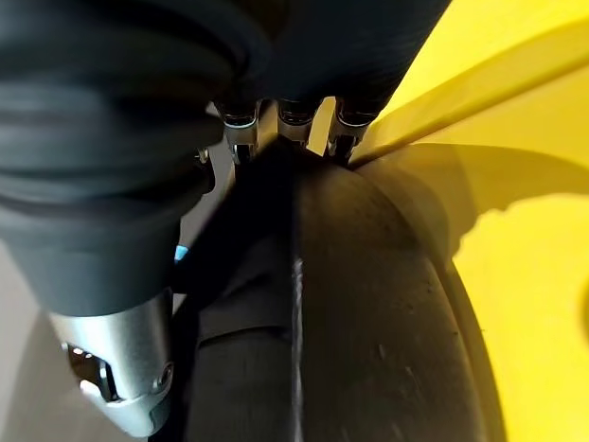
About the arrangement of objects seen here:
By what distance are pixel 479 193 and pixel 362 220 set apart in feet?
0.147

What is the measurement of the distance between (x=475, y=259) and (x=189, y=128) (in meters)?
0.101

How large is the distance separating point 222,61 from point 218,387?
8.4cm

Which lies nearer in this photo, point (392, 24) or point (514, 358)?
point (392, 24)

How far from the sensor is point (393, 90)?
0.314ft

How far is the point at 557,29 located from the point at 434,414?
12.3 cm

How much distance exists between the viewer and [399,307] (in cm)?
8.6

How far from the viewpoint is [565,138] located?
0.312 ft

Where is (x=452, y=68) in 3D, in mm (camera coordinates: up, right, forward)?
(62, 64, 130)

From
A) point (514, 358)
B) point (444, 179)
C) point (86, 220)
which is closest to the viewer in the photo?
point (86, 220)

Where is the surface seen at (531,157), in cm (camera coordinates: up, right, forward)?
(2.0, 7.5, 10.1)

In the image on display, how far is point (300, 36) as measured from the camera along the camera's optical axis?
0.065 m

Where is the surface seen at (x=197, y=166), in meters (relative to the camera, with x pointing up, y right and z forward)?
(0.012, -0.022, 0.067)

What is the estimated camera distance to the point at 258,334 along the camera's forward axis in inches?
3.14

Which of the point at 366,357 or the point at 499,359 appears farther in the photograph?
the point at 499,359

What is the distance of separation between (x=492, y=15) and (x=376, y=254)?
103 millimetres

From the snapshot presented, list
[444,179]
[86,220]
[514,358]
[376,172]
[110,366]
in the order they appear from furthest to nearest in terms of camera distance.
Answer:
1. [376,172]
2. [444,179]
3. [514,358]
4. [110,366]
5. [86,220]

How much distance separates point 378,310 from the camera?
82mm

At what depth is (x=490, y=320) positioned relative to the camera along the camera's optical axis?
0.099m

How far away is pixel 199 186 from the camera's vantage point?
0.063m

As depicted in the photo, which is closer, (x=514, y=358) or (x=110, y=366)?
(x=110, y=366)

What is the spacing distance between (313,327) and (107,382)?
0.054 m

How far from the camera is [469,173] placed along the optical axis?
0.377ft
